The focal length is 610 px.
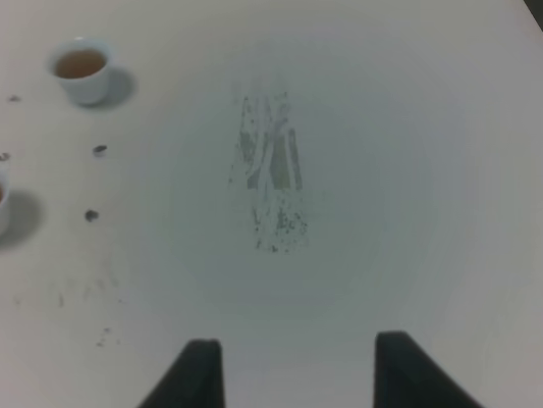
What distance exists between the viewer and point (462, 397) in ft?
0.29

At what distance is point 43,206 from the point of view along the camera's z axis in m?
0.46

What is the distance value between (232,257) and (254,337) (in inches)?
2.49

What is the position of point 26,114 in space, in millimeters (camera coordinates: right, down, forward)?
(-208, -76, 526)

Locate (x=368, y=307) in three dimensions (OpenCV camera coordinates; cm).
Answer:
(6.3, 6.8, 40.1)

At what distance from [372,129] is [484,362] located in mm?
209

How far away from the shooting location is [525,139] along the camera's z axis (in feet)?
1.61

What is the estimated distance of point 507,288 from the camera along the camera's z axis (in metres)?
0.41

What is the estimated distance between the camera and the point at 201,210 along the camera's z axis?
17.93 inches

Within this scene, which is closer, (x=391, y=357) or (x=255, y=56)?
(x=391, y=357)

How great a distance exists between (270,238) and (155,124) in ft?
0.50

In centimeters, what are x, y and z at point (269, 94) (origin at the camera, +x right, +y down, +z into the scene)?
(-0.2, -9.5, 53.5)

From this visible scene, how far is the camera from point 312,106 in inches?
20.61

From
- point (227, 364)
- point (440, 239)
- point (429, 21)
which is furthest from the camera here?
point (429, 21)

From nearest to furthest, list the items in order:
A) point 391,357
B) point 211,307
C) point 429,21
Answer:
point 391,357 → point 211,307 → point 429,21

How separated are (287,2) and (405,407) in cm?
57.6

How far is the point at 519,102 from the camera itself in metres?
0.52

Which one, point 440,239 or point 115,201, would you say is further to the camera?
point 115,201

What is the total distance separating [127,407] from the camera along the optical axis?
1.193 feet

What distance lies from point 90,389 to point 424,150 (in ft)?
0.98

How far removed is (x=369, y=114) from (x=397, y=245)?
0.439ft

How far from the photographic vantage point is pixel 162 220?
45.0cm

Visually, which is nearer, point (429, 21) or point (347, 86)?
point (347, 86)
